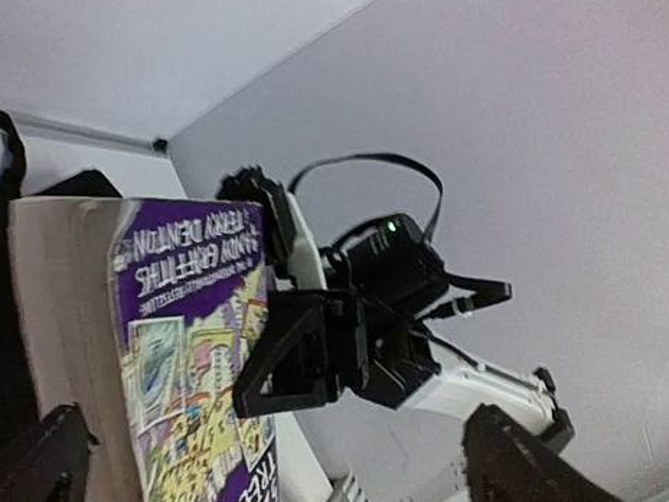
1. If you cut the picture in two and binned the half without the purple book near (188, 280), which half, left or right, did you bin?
Right
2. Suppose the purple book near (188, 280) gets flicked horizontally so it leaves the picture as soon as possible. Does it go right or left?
Left
